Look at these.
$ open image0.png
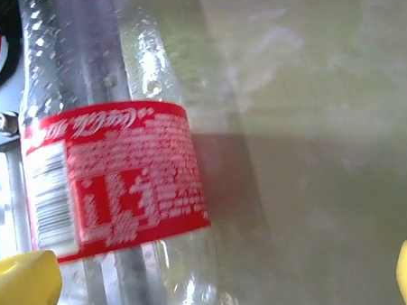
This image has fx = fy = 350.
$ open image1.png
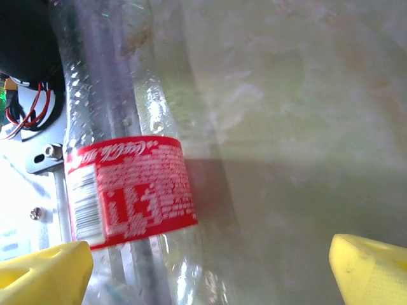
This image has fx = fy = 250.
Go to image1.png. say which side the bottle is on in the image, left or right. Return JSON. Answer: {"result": "left"}
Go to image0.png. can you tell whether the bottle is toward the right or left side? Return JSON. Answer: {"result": "left"}
